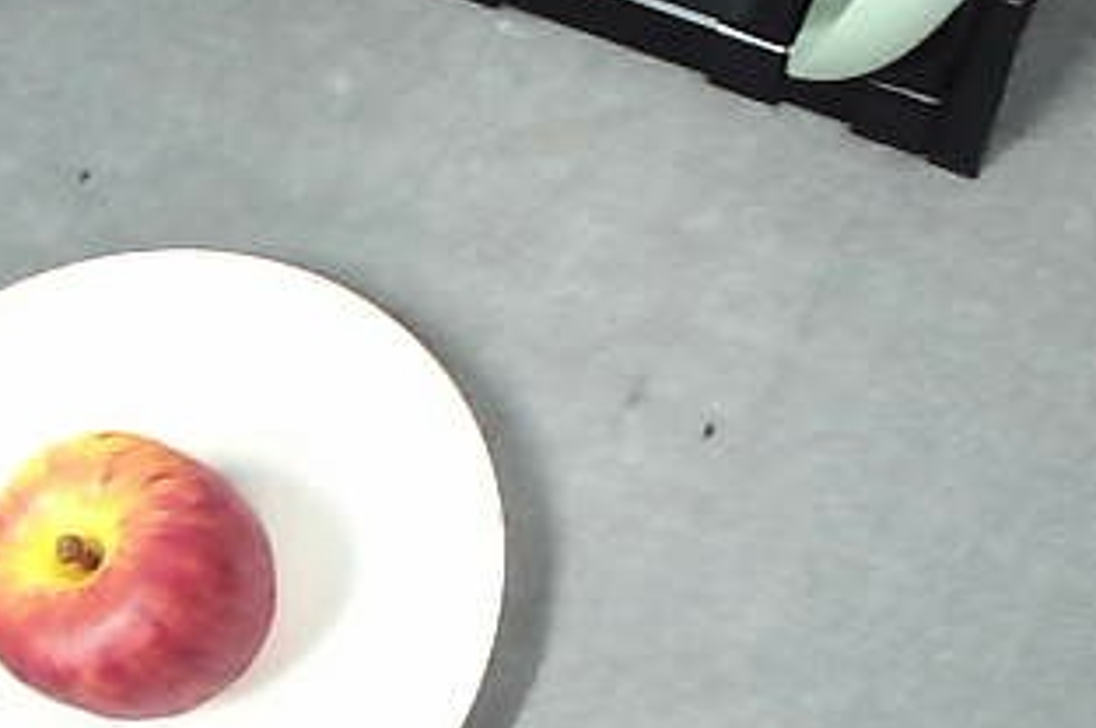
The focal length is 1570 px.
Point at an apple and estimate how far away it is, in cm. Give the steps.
Pixel: (124, 575)
Endpoints: (64, 699), (186, 455)
Apparent size = √((186 - 64)² + (699 - 455)²) = 273 px
Actual size ≈ 6.8 cm
Distance = focal length × actual size / apparent size = 1570 × 6.8 / 273 = 39.1 cm
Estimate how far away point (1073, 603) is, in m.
0.438
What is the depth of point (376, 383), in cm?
45.8
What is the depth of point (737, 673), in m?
0.436
